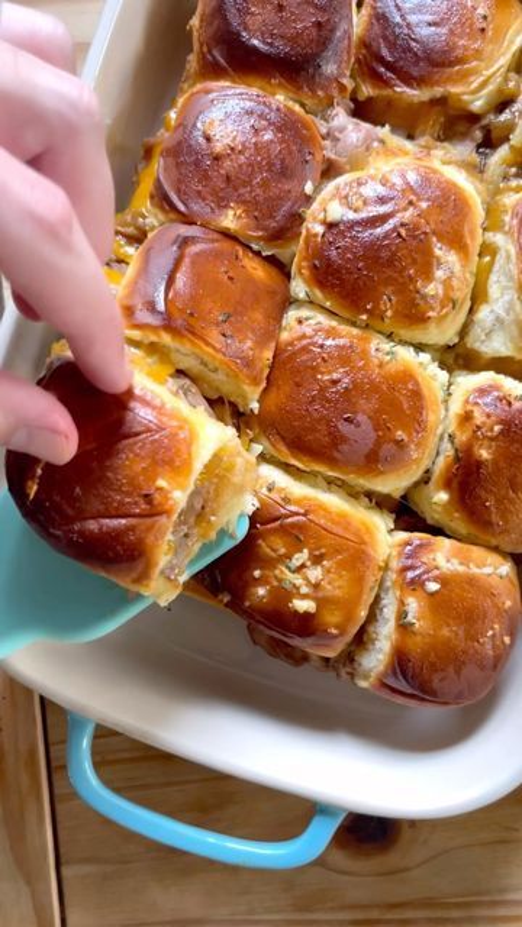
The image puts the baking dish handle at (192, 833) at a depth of 59 centimetres.
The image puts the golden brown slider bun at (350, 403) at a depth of 56 centimetres.
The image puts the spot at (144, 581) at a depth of 53 centimetres.
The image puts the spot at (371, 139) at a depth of 59 centimetres.
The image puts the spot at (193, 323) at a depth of 55 centimetres.
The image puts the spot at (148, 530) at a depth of 53 centimetres.
